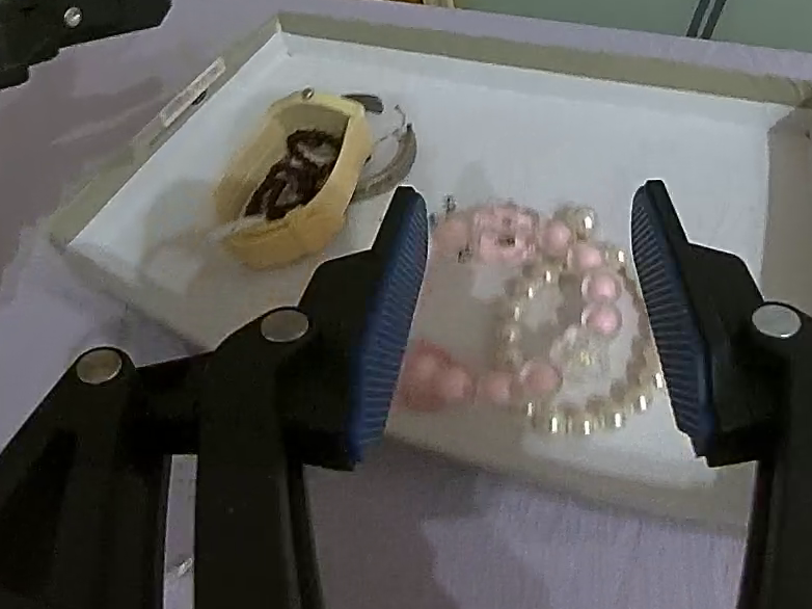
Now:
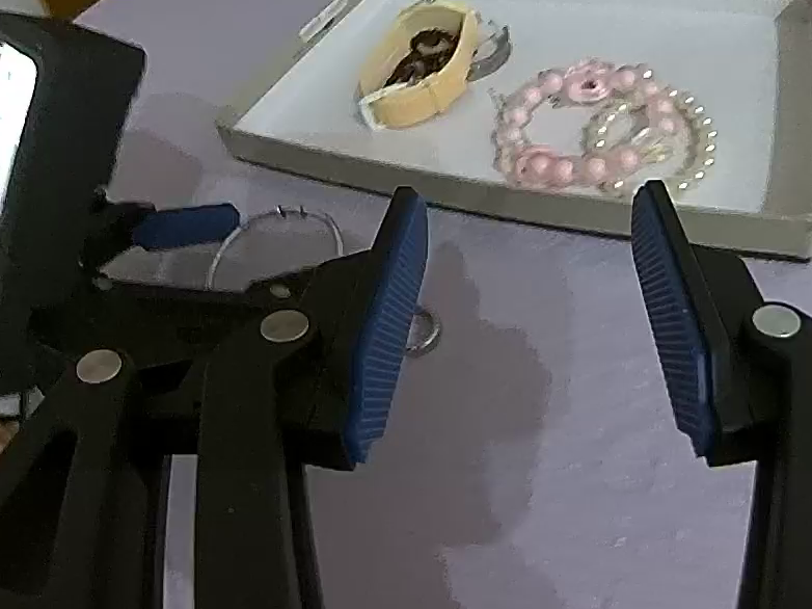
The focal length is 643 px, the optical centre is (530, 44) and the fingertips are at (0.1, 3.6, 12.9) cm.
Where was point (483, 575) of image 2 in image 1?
out of view
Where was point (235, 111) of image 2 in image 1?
[72, 222]
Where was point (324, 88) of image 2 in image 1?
[175, 202]
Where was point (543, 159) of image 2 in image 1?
[431, 358]
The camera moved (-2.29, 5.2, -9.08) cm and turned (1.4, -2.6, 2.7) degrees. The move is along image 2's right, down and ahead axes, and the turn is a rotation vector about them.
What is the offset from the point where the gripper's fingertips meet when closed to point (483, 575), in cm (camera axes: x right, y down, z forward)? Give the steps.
In image 1: out of view, so can't triangulate
Depth: about 13.2 cm
Right of the camera: about -1.3 cm
Down from the camera: about 14.7 cm
From the fingertips = (right, down, depth) - fingertips = (-1.3, 14.7, 13.2) - (0.1, 3.6, 12.9) = (-1.4, 11.1, 0.3) cm
Between the fingers? no
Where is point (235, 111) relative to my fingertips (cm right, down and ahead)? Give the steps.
In image 1: (72, 222)
Lens distortion: too large to triangulate
Depth: about 30.5 cm
Right of the camera: about -15.2 cm
Down from the camera: about 3.5 cm
From the fingertips = (right, down, depth) - fingertips = (-15.2, 3.5, 30.5) - (0.1, 3.6, 12.9) = (-15.3, -0.1, 17.6) cm
Between the fingers? no
